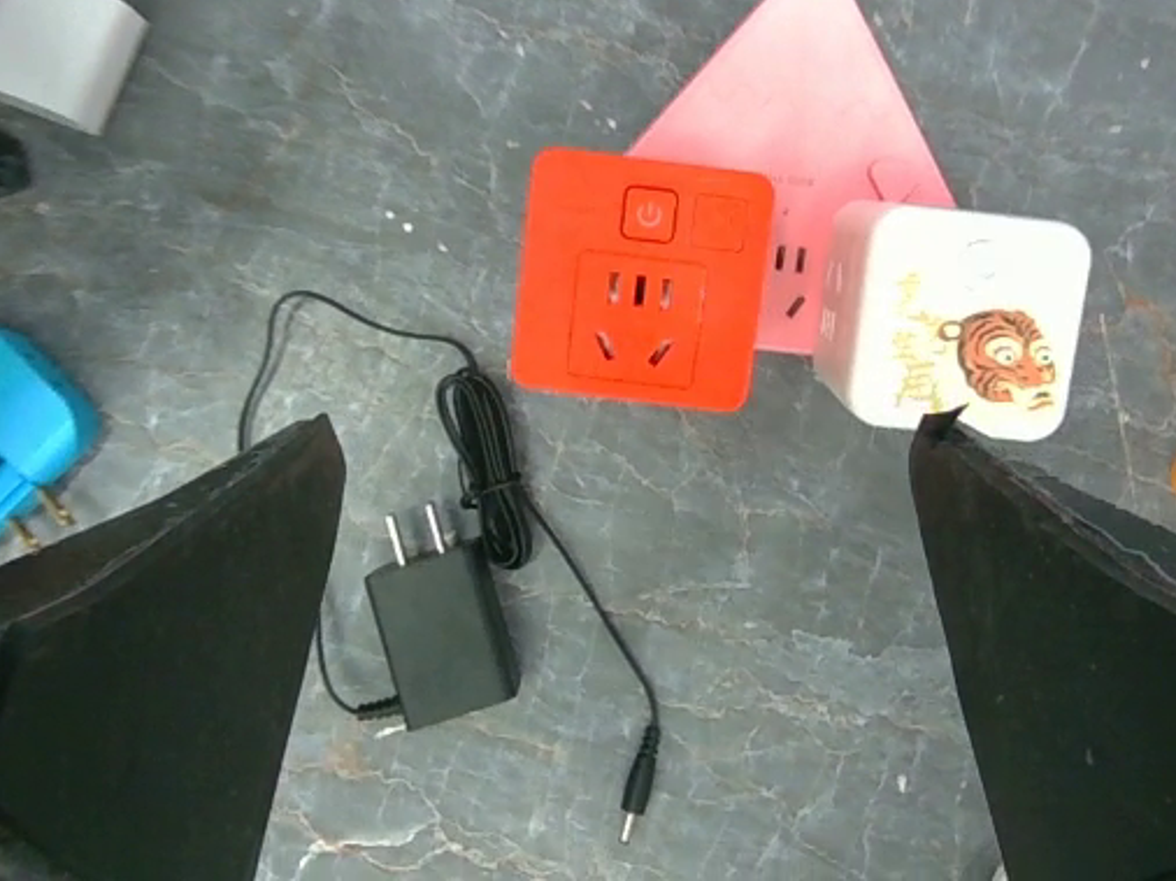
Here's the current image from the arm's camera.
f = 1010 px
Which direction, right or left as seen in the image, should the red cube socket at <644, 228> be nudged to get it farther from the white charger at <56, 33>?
right

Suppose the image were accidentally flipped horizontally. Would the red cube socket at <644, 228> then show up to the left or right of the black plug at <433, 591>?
left

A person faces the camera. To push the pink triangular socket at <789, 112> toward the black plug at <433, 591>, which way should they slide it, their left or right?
right

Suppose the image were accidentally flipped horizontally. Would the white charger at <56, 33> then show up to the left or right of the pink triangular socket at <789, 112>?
right

